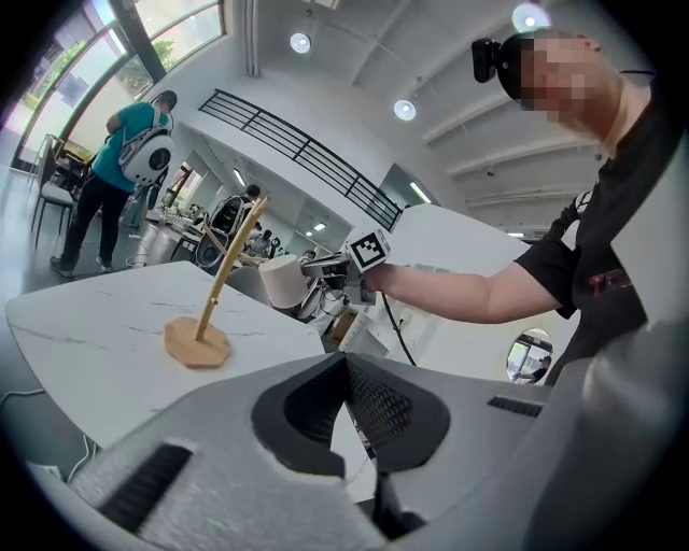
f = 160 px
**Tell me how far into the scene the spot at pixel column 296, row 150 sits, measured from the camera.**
Close to 314.6 cm.

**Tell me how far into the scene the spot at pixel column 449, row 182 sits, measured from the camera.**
Close to 440.7 cm.

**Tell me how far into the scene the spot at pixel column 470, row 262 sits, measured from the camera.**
Close to 192.2 cm.

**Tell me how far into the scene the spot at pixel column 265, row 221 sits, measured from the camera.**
Close to 475.2 cm.

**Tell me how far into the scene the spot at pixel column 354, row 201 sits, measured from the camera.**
Close to 381.8 cm.

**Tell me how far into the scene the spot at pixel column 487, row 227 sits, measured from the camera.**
Close to 191.2 cm.

